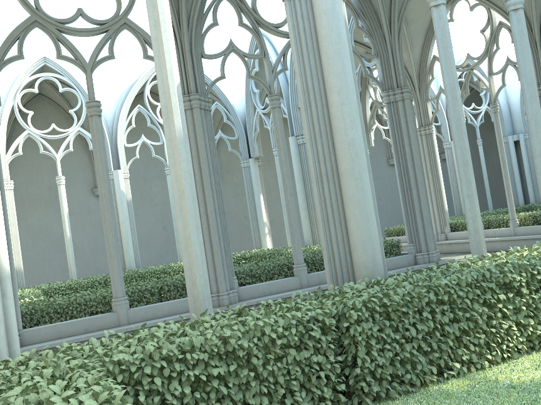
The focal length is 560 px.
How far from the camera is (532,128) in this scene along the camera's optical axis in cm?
687

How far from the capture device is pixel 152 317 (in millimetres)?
9215

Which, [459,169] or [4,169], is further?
[4,169]

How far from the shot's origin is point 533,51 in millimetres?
13689

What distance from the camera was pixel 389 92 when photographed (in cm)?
1166

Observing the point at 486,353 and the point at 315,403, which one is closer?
the point at 315,403

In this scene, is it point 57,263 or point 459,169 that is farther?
point 57,263

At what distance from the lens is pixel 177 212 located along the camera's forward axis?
16.2ft

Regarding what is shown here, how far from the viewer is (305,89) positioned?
18.2 ft

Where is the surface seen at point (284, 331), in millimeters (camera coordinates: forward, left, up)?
(4029, -101, -935)

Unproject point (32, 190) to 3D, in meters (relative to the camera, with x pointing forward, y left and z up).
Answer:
(20.47, 8.67, 0.43)

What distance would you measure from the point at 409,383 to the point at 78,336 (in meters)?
5.80

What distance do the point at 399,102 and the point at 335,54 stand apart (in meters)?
6.60

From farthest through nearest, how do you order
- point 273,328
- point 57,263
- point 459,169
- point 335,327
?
point 57,263
point 459,169
point 335,327
point 273,328

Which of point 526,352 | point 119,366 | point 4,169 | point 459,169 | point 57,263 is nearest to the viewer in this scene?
point 119,366

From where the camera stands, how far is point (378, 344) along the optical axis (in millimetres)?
4369

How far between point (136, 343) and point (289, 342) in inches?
43.0

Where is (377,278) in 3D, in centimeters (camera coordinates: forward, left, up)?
(531, -103, -73)

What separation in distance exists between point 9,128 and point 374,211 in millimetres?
17660

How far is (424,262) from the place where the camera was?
450 inches

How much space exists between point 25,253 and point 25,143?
13.1 ft

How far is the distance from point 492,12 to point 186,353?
14489 mm

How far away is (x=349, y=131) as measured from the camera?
537 cm
